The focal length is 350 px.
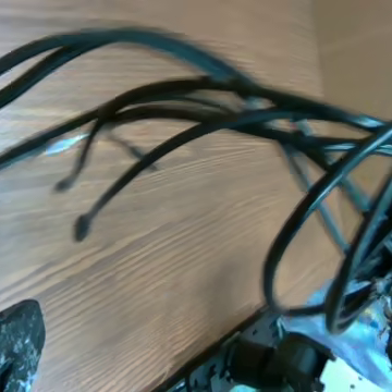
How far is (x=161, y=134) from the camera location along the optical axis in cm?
50.6

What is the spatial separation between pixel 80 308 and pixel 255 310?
1.119 feet

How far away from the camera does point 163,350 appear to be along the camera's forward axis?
0.48m

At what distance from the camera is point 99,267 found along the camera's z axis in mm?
424

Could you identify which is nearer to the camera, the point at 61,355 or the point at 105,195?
the point at 61,355

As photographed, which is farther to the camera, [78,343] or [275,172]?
[275,172]

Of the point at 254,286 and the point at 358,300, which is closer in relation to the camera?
the point at 358,300

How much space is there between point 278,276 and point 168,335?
0.29m

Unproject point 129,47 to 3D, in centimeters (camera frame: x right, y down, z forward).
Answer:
(-8.8, -19.7, 47.6)

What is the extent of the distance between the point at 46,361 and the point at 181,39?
0.47m

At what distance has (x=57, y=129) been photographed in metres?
0.40

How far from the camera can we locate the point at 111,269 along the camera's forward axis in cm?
43.6

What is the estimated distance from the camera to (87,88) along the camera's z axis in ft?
1.41

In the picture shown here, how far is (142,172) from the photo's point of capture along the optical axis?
47.7cm

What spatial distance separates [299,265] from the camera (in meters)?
0.76

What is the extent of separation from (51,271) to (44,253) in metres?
0.02

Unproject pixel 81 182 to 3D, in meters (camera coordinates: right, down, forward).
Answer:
(-0.130, -0.016, 0.415)
